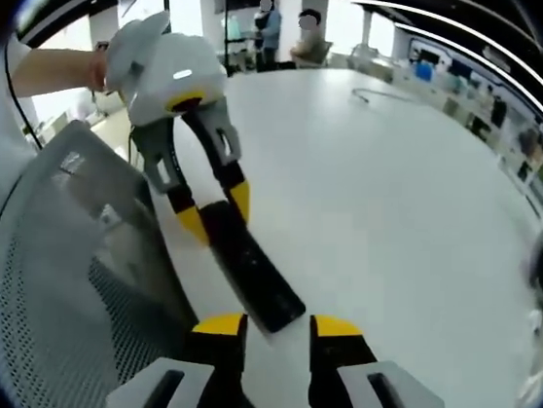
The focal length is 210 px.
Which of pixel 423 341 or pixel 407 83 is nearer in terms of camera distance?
pixel 423 341

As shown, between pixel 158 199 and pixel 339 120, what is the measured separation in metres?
0.390

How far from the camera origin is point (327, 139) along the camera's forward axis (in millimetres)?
352

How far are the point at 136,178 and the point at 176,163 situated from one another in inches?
6.07

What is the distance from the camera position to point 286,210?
0.781 feet

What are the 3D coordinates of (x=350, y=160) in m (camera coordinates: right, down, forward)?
(0.127, -0.072, 0.310)

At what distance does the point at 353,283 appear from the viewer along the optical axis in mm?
175

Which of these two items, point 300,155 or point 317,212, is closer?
point 317,212

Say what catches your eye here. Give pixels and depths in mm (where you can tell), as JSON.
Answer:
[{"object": "cable", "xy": [364, 98]}, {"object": "remote", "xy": [253, 272], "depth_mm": 171}]

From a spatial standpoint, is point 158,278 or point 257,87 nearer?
point 158,278

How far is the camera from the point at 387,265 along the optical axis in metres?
0.187

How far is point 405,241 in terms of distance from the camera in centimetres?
20.5

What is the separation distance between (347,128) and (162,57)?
0.387m

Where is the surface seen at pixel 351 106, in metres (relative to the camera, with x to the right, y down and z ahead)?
(0.219, -0.272, 0.495)

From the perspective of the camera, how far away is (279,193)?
10.14 inches

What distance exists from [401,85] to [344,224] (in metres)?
2.635

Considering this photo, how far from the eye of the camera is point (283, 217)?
0.758 ft

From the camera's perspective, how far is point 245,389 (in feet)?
0.369
